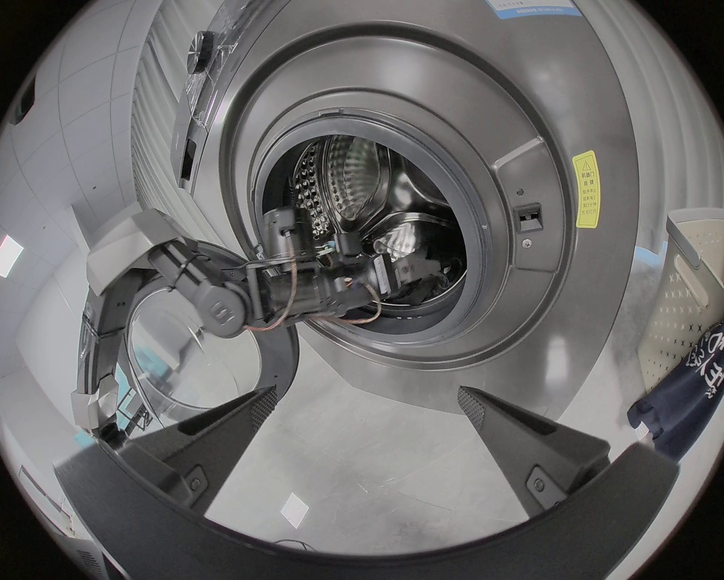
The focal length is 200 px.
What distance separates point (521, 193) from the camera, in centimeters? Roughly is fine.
Depth: 11cm.
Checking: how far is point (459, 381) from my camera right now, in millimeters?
It's about 298mm away.
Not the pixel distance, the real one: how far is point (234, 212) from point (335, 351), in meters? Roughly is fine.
Close to 0.36m.
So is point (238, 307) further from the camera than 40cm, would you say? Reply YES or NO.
NO.
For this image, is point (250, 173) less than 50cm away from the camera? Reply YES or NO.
YES.
